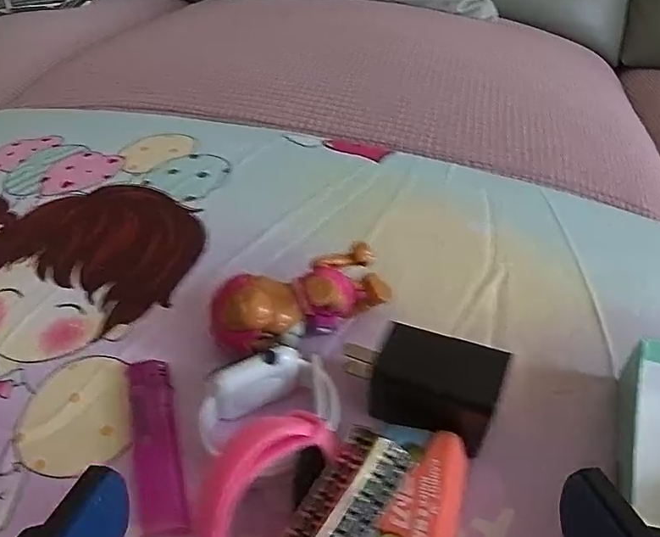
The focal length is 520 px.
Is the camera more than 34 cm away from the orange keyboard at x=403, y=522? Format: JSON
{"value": false}

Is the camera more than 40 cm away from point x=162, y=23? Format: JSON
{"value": true}

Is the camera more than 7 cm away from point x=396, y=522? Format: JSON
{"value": true}

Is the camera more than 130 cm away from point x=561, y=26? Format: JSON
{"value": false}

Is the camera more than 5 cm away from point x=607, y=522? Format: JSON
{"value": true}

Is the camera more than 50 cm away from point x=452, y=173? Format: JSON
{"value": false}

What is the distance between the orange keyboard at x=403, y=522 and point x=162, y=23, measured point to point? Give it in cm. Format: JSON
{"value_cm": 70.9}

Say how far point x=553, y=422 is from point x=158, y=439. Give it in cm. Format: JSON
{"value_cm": 16.9}

